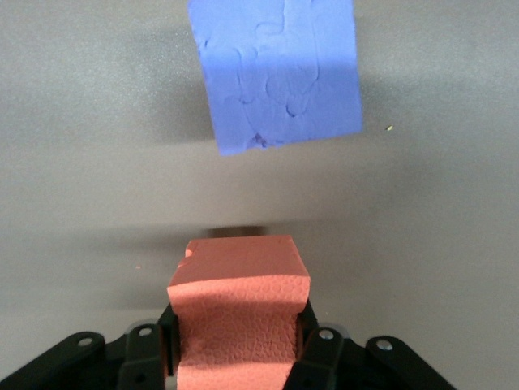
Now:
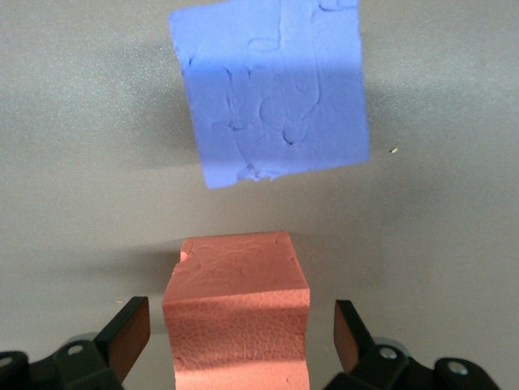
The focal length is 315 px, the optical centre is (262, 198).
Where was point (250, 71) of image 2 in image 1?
[257, 52]
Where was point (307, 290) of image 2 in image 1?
moved
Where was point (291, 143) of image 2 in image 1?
[293, 115]
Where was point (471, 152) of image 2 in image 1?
[462, 130]
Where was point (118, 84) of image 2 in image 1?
[138, 67]
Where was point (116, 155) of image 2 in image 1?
[135, 132]
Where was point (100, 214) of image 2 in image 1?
[121, 186]
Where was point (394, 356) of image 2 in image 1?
on the gripper
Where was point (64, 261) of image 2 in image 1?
[89, 229]
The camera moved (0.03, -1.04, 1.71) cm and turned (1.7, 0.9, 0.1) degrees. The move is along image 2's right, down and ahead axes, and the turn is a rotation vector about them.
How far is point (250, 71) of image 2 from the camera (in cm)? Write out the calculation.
Same point in image 1: (257, 52)
Lens distortion: small
Corrected for the turn = (257, 52) rotated by (-1.7, -0.9, -0.1) degrees = (252, 63)
Disparity in y = 63 - 71 = -8 px, too small to triangulate
Depth: about 10.6 cm
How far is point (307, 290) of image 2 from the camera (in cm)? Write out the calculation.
Same point in image 1: it moved, so can't triangulate
Depth: about 12.8 cm
